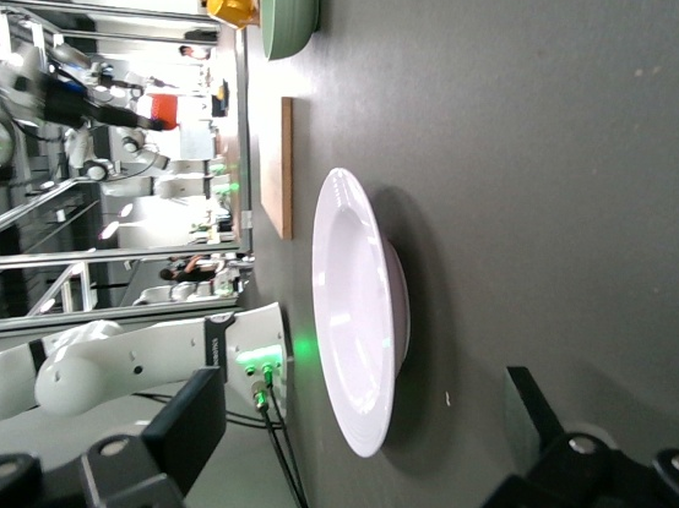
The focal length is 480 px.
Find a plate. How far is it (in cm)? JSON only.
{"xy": [359, 287], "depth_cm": 40.6}
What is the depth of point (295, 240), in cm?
75.6
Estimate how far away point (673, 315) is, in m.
0.146
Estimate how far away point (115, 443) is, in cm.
10.5
